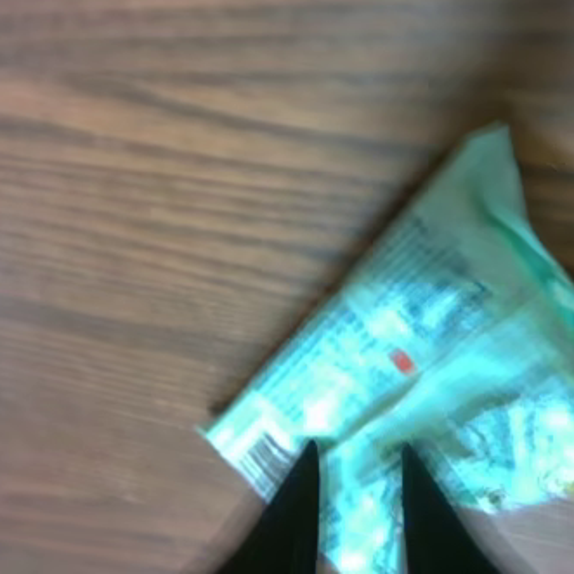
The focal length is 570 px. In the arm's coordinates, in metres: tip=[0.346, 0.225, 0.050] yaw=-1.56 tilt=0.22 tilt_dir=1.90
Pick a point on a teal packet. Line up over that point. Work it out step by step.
Teal packet: pixel (460, 356)
Where the gripper would land: (399, 345)
Gap right in the picture ≈ 0.013 m
Gap up in the picture ≈ 0.001 m
Picture right, in the arm's axes = (cos(yaw), sin(yaw)) = (cos(-1.56), sin(-1.56)) = (0.011, -1.000)
Picture up, in the arm's axes = (-sin(yaw), cos(yaw)) = (1.000, 0.011)
Move = gap right × picture right + gap up × picture up = 0.013 × (0.011, -1.000) + 0.001 × (1.000, 0.011) = (0.001, -0.013) m
Target = tip + move = (0.346, 0.225) + (0.001, -0.013) = (0.347, 0.212) m
Distance to move = √(0.001² + (-0.013)²) = 0.013 m
Lined up to begin with (within 0.02 m)? 0.013 < 0.02, so yes
